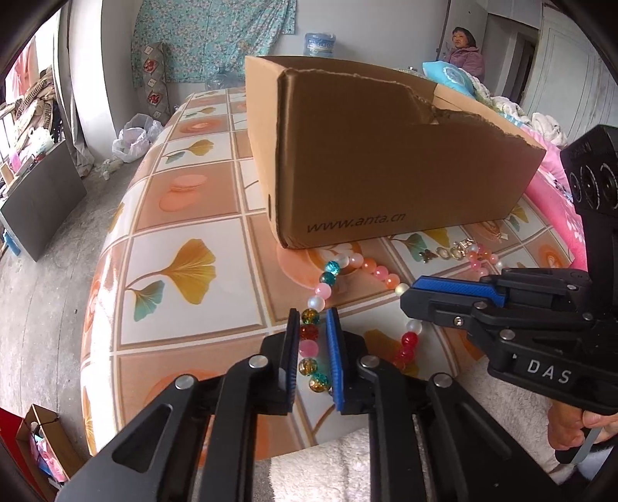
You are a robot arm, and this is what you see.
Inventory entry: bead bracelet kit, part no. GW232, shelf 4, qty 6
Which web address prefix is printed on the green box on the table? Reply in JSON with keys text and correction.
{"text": "www.anta.c", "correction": "The box is brown, not green."}
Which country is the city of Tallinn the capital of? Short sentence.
Tallinn is the capital of Estonia.
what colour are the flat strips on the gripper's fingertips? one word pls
Blue
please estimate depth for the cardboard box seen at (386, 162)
About 12.8 centimeters from the camera.
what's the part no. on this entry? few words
Part no. GW232
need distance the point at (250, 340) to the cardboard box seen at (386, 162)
approx 13.1 centimeters
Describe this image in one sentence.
A black gripper reaches toward strings of beads on a tile-patterned table next to a large brown box, with a person in the background of the room.
